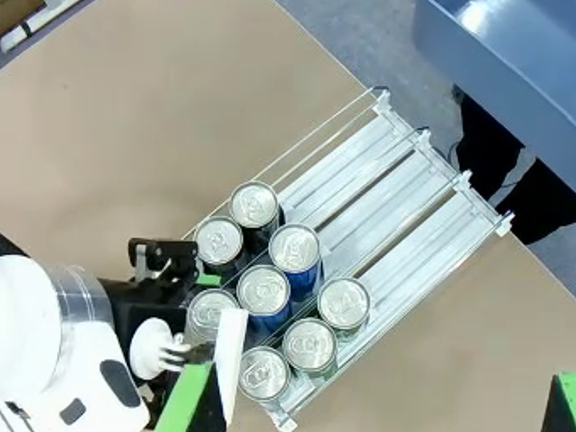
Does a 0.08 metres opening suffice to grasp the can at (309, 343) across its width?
Yes.
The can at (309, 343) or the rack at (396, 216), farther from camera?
rack
